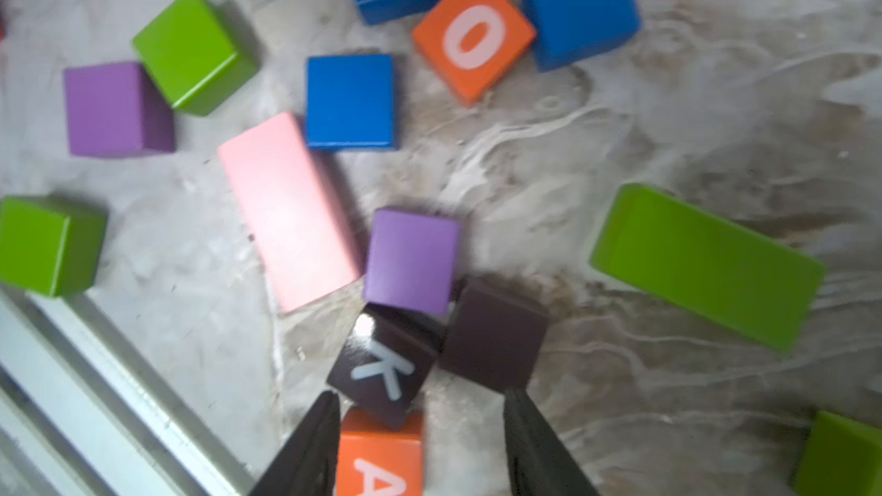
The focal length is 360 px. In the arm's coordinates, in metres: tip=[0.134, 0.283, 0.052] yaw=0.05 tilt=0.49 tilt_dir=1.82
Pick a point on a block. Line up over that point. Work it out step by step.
Block: pixel (685, 254)
Spot straight below the gripper: (433, 370)
Offset right in the picture ≈ 0.078 m
Offset up in the picture ≈ 0.037 m
Picture right, in the arm's axes = (cos(yaw), sin(yaw)) = (cos(0.05), sin(0.05)) = (0.999, 0.050)
Picture up, in the arm's axes = (-sin(yaw), cos(yaw)) = (-0.050, 0.999)
Move = offset right × picture right + offset up × picture up = 0.078 × (0.999, 0.050) + 0.037 × (-0.050, 0.999) = (0.076, 0.041) m
Goal = tip + move = (0.134, 0.283) + (0.076, 0.041) = (0.210, 0.324) m
Length of the move = √(0.076² + 0.041²) = 0.086 m
Lined up to begin with (within 0.02 m)? 0.086 ≥ 0.02, so no
